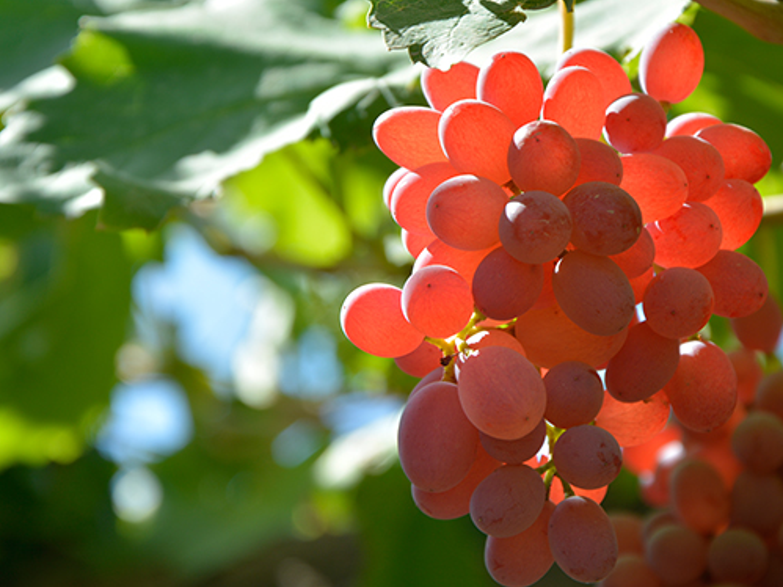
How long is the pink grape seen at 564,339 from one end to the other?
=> 0.02 metres
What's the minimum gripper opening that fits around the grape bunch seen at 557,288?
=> 0.08 metres
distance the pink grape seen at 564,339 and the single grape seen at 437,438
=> 0.03 metres
